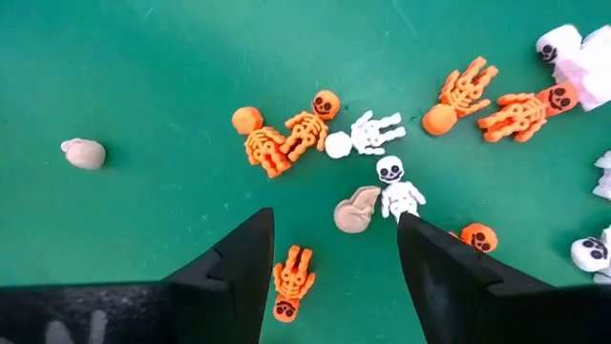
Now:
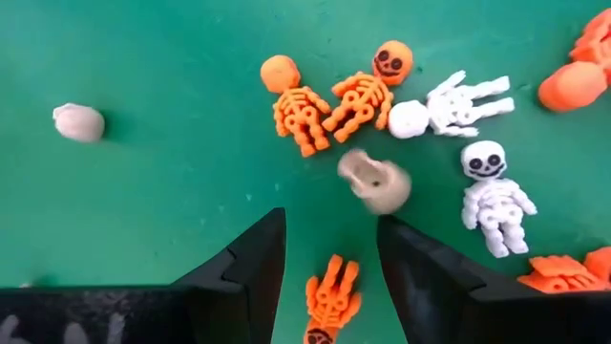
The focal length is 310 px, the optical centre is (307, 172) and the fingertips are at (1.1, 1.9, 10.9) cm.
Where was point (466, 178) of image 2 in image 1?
[380, 182]
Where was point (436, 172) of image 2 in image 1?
[360, 179]
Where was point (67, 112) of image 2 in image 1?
[74, 145]
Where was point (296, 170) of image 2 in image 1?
[261, 183]
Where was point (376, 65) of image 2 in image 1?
[314, 107]
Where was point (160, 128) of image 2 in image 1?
[153, 157]
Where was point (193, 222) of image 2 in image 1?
[181, 229]
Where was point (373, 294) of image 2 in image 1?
[323, 272]
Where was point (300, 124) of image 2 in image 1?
[264, 155]
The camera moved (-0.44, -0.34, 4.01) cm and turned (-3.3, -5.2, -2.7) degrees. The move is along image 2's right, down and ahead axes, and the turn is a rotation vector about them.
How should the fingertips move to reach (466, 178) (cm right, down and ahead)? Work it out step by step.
Same point in image 1: (380, 182)
Lens distortion: small
Corrected for the turn = (380, 182) rotated by (3.3, 5.2, 2.7) degrees = (410, 168)
Parallax in x = 410 − 466 = -56 px
Pixels from centre = 410 − 307 = 103 px
Depth = (focal length × move right − pixels from centre × move ahead) / parallax = (310 × (-0.44) − 103 × 4.01) / (-56) = (-136.4 − 413.03) / (-56) = -549.43 / (-56) = 9.8 cm
Right of the camera = (x − centre x) × depth / focal length = (466 − 307) × 9.8 / 310 = 5.0 cm
Down from the camera = (y − centre y) × depth / focal length = (178 − 172) × 9.8 / 310 = 0.2 cm
From the fingertips = (right, down, depth) − fingertips = (5.0, 0.2, 9.8) − (1.1, 1.9, 10.9) = (3.9, -1.7, -1.1) cm
If I closed now, would that point be between the fingertips? no
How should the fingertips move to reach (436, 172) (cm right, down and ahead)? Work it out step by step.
Same point in image 1: (360, 179)
Lens distortion: small
Corrected for the turn = (360, 179) rotated by (3.3, 5.2, 2.7) degrees = (390, 164)
Parallax in x = 390 − 436 = -46 px
Pixels from centre = 390 − 307 = 83 px
Depth = (focal length × move right − pixels from centre × move ahead) / parallax = (310 × (-0.44) − 83 × 4.01) / (-46) = (-136.4 − 332.83) / (-46) = -469.23 / (-46) = 10.2 cm
Right of the camera = (x − centre x) × depth / focal length = (436 − 307) × 10.2 / 310 = 4.2 cm
Down from the camera = (y − centre y) × depth / focal length = (172 − 172) × 10.2 / 310 = 0.0 cm
From the fingertips = (right, down, depth) − fingertips = (4.2, 0.0, 10.2) − (1.1, 1.9, 10.9) = (3.1, -1.9, -0.7) cm
If I closed now, would that point be between the fingertips? no
